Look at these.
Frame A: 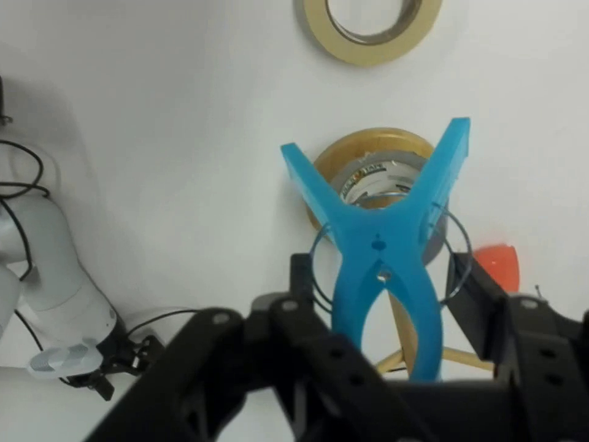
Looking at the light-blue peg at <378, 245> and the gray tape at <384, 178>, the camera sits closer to the light-blue peg.
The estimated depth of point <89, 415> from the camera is 27.7 inches.
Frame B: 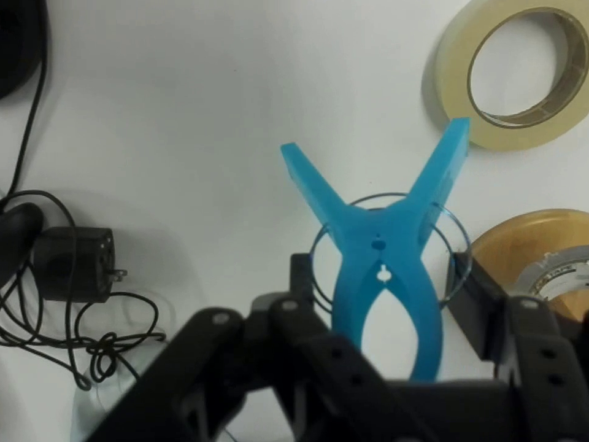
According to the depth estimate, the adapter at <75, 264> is 14.5 inches from the camera.
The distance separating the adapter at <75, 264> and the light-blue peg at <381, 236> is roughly 11.7 inches.
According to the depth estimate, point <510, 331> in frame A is 4.3 inches from the camera.
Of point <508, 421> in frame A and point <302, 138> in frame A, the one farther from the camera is point <302, 138> in frame A.
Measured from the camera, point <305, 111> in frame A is 18.3 inches away.
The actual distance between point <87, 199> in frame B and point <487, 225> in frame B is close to 14.1 inches.
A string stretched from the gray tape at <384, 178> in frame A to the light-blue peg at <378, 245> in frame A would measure 10.7 inches.
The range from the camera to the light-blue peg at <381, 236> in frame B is 6.4 inches.
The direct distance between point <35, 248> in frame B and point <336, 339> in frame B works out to 13.9 inches.
